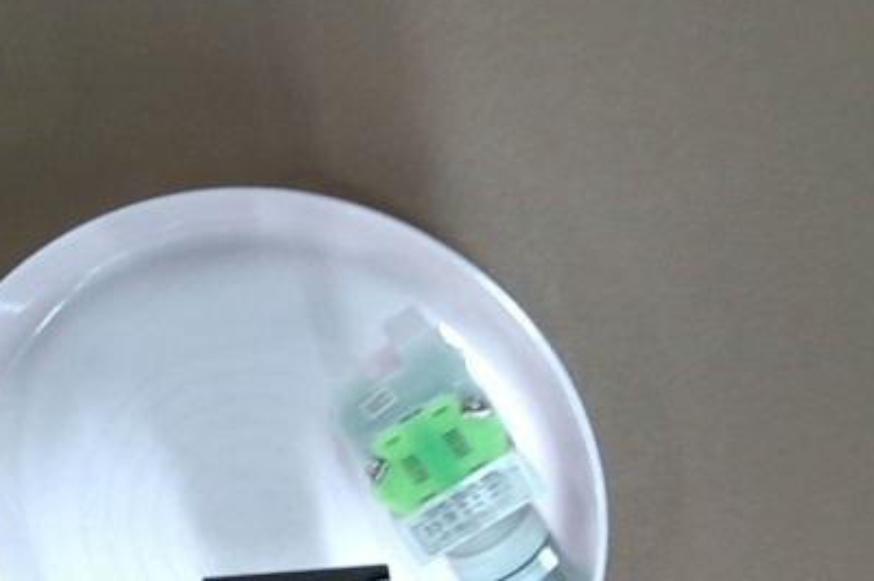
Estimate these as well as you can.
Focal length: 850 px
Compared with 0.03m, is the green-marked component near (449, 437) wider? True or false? False.
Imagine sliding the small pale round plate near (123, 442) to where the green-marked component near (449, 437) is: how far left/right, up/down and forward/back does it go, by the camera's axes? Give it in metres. 0.086m right; 0.003m up; 0.029m back.
